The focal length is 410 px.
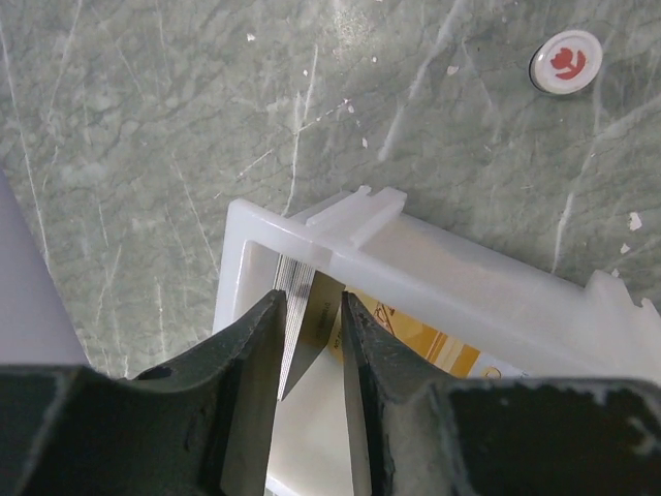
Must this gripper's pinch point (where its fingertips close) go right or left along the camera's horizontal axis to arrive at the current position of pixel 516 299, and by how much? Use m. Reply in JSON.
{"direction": "right", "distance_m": 0.062}

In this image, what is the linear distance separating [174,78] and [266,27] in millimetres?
65

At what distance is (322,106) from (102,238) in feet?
0.664

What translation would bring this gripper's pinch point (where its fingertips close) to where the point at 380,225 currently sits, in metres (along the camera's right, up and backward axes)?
(0.019, 0.028, -0.009)

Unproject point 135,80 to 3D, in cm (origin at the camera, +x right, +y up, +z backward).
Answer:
(-11.1, 9.8, -23.0)

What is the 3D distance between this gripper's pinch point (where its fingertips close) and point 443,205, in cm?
6.9

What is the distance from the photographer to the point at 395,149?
179mm

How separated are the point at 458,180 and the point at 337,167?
0.056 m

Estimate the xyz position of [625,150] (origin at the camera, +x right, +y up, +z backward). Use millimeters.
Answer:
(106, 36, -143)

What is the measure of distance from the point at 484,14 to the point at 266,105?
103 mm

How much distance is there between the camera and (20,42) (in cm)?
26.2

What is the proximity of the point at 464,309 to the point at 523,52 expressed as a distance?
0.338 ft

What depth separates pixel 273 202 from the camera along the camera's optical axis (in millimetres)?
217

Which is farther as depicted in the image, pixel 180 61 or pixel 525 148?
pixel 180 61

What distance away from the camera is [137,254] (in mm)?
282

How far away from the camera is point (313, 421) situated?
0.188 meters

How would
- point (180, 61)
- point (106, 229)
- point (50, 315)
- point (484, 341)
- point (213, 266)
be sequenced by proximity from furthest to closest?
point (50, 315), point (106, 229), point (213, 266), point (180, 61), point (484, 341)

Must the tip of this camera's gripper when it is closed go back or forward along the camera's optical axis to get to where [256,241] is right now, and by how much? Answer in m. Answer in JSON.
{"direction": "back", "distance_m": 0.020}

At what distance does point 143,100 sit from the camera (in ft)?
0.763

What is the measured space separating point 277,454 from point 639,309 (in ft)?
0.507

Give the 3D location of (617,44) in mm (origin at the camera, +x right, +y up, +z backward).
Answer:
(97, 69, -135)

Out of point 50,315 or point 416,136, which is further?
point 50,315

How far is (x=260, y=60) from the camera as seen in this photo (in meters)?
0.192

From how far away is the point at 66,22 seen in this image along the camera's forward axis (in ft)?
0.781

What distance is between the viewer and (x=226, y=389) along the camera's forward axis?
6.8 centimetres

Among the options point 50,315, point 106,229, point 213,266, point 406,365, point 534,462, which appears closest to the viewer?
point 534,462

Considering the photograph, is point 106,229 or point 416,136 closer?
point 416,136
